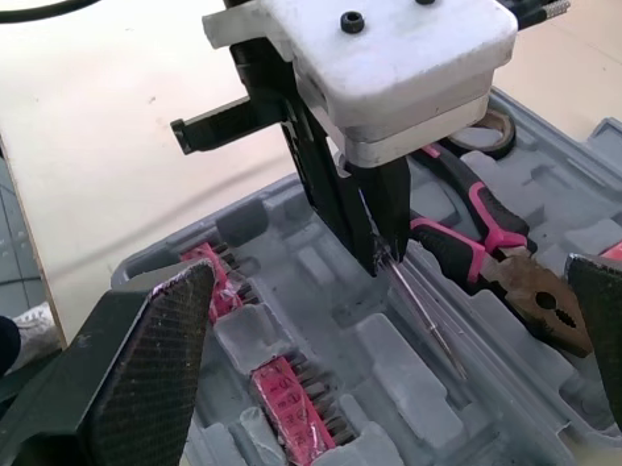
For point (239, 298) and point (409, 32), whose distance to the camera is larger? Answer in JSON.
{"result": "point (239, 298)"}
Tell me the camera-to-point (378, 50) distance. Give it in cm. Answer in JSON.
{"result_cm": 11.3}
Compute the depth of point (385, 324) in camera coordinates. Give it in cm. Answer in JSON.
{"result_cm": 23.0}
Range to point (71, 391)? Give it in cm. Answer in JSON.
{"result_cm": 6.1}
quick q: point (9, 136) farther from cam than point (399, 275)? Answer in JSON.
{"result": true}
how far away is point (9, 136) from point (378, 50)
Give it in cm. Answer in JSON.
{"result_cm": 35.7}
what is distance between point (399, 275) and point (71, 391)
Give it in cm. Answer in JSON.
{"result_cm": 18.8}
